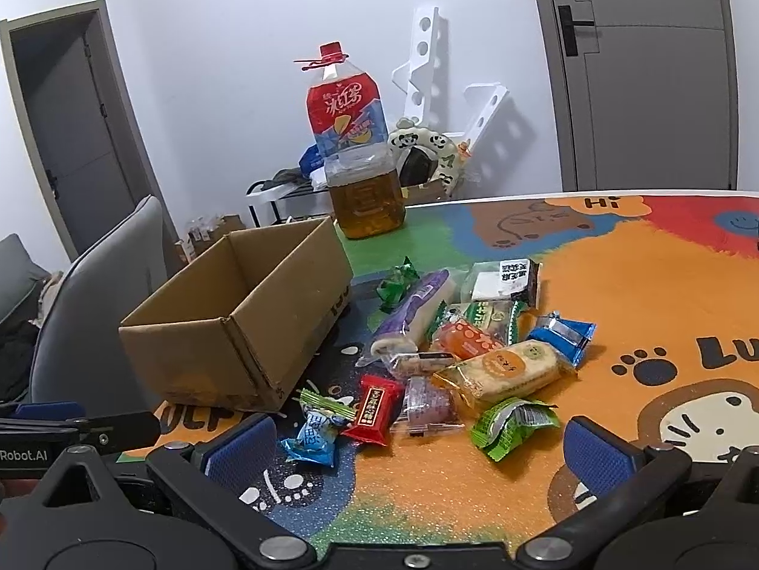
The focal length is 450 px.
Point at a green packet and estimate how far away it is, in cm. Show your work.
Location: (511, 426)
Edge pixels: (475, 445), (548, 405)
Apparent size = √((548 − 475)² + (445 − 405)²) = 83 px
Actual size ≈ 5.5 cm
Distance from the camera = focal length × actual size ÷ apparent size = 450 × 5.5 ÷ 83 = 29.8 cm
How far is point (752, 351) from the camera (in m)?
0.30
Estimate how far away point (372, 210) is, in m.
0.65
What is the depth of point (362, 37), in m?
1.82
